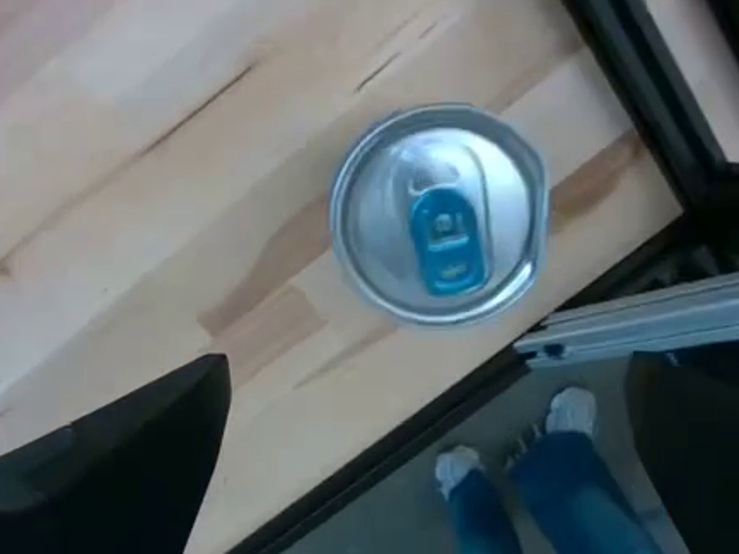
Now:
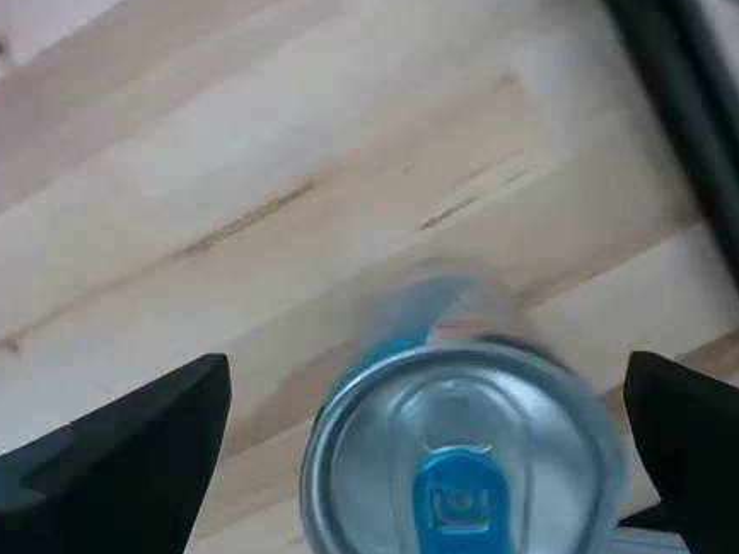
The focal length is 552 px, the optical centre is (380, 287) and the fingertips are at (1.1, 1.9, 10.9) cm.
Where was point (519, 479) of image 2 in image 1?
[479, 200]
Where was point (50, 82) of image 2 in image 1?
out of view
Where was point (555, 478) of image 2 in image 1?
[502, 193]
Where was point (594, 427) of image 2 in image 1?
[522, 153]
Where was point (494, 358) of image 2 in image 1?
[446, 116]
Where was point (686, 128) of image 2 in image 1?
out of view
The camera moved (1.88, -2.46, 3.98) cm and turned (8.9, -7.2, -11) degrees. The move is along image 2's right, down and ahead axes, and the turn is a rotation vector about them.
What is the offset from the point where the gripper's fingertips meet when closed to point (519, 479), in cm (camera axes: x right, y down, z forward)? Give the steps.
In image 1: (479, 200)
Lens distortion: small
Without the rotation = (479, 200) rotated by (-8.9, 7.2, 11) degrees = (558, 312)
Parallax in y = 312 - 479 = -167 px
Pixels from centre = 312 - 287 = 25 px
Depth = (focal length * move down - pixels from centre * move ahead) / parallax = (552 * (-2.46) - 25 * 3.98) / (-167) = (-1357.92 - 99.5) / (-167) = -1457.42 / (-167) = 8.7 cm
Right of the camera = (x - centre x) * depth / focal length = (519 - 380) * 8.7 / 552 = 2.2 cm
Down from the camera = (y - centre y) * depth / focal length = (479 - 287) * 8.7 / 552 = 3.0 cm
From the fingertips = (right, down, depth) - fingertips = (2.2, 3.0, 8.7) - (1.1, 1.9, 10.9) = (1.1, 1.1, -2.2) cm
If I closed now, would that point be between the fingertips? yes
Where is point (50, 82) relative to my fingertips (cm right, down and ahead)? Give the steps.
In image 1: out of view, so can't triangulate
Depth by eye ≈ 22.1 cm
Right of the camera ≈ -13.4 cm
Down from the camera ≈ -8.3 cm
From the fingertips = (right, down, depth) - fingertips = (-13.4, -8.3, 22.1) - (1.1, 1.9, 10.9) = (-14.5, -10.2, 11.2) cm
If I closed now, would that point be between the fingertips? no
